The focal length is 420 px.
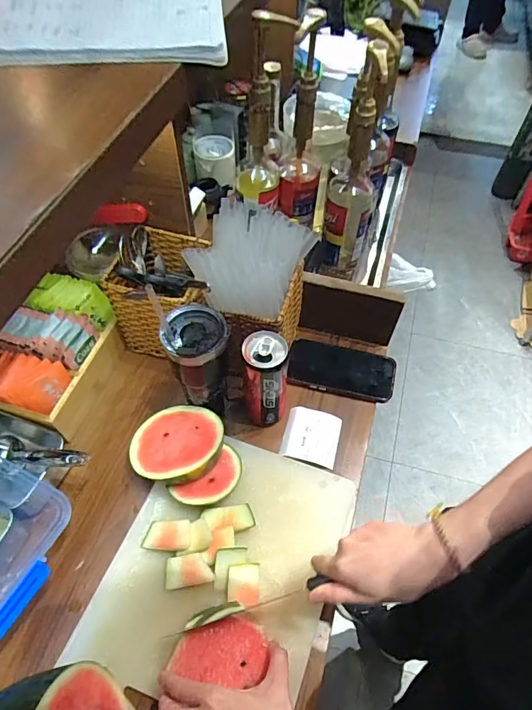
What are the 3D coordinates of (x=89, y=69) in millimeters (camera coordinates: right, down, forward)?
(-182, -290, 477)

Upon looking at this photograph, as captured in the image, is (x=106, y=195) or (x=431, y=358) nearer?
(x=106, y=195)

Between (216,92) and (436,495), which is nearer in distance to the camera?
(216,92)

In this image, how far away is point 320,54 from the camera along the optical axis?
138.4cm

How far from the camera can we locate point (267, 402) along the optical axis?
542 mm

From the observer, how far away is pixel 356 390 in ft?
2.084

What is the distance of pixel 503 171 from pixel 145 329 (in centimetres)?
236.7

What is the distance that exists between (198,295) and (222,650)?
0.410m

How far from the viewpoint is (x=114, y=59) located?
47.4cm

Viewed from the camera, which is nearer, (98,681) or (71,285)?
(98,681)

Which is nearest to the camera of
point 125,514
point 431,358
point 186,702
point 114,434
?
point 186,702

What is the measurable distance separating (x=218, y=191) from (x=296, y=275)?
1.553ft

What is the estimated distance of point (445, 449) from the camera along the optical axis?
1.456 m

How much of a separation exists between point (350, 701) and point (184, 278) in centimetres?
110.5

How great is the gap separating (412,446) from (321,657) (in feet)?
3.711

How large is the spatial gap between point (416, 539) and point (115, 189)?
22.24 inches

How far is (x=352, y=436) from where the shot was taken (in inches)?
23.41

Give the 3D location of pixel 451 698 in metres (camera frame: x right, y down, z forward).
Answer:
(0.183, 0.338, 0.376)

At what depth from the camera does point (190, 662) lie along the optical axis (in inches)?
15.32

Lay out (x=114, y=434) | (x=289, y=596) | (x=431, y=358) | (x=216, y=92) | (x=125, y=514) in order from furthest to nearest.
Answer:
(x=431, y=358), (x=216, y=92), (x=114, y=434), (x=125, y=514), (x=289, y=596)

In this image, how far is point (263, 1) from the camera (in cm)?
68.8

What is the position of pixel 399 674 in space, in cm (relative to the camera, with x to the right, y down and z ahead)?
(35.5, 84.8, 102.4)

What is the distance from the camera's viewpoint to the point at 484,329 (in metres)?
1.801
